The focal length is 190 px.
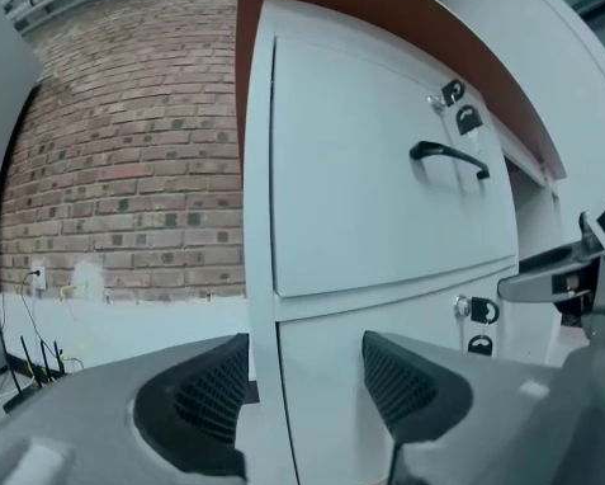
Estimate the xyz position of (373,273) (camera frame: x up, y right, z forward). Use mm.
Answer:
(-17, 39, 101)

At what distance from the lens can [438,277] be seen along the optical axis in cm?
11.7

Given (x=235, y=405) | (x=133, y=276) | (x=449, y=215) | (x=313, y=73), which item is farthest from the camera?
(x=133, y=276)

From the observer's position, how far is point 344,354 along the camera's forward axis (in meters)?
0.095

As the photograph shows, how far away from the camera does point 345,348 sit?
9.6 centimetres

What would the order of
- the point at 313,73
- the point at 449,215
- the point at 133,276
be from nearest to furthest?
the point at 313,73, the point at 449,215, the point at 133,276

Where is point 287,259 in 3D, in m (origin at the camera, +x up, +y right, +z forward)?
(-0.008, -0.007, 0.089)

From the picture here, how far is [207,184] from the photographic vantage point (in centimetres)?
58.4

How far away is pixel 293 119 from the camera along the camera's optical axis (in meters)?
0.094

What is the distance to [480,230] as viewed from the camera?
0.137 metres

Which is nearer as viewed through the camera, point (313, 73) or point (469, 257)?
point (313, 73)

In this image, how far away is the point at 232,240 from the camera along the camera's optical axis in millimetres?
598

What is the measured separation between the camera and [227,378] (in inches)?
2.86

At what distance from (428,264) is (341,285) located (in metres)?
0.067

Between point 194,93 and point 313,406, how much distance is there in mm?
933

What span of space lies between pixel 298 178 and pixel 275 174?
12 millimetres

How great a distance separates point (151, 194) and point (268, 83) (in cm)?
65.2

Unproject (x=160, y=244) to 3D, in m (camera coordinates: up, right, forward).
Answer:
(-0.007, -0.452, 0.535)

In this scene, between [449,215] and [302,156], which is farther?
[449,215]

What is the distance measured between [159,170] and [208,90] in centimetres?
37.2

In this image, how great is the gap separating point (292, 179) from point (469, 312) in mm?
166

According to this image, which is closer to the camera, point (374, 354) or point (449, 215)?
point (374, 354)

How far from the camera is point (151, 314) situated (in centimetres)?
50.2
